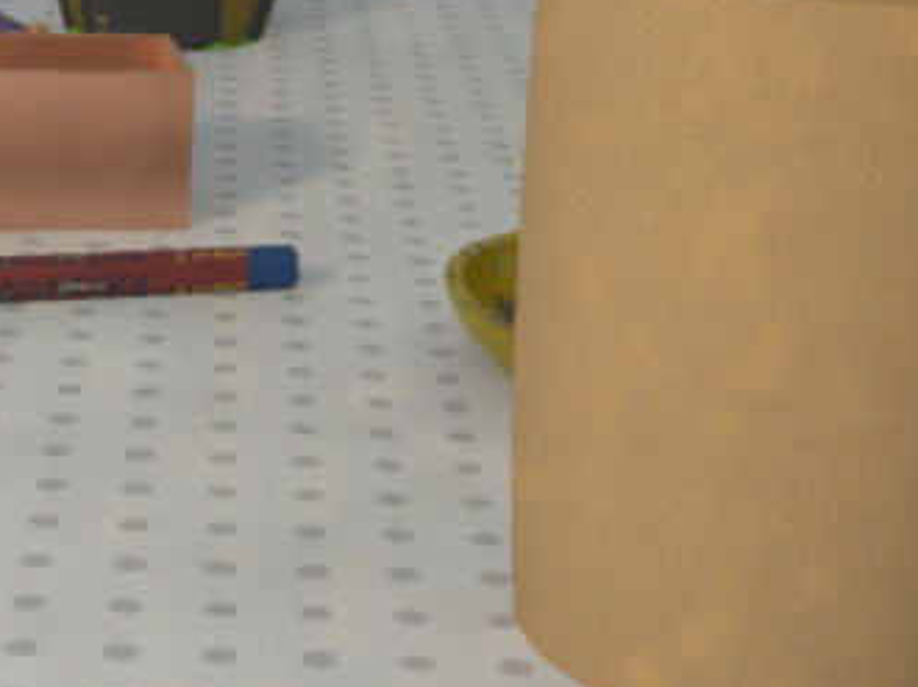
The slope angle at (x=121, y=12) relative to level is 77°.
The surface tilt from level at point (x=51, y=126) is 90°.
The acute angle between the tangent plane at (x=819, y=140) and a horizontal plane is 89°.
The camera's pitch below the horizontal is 20°.
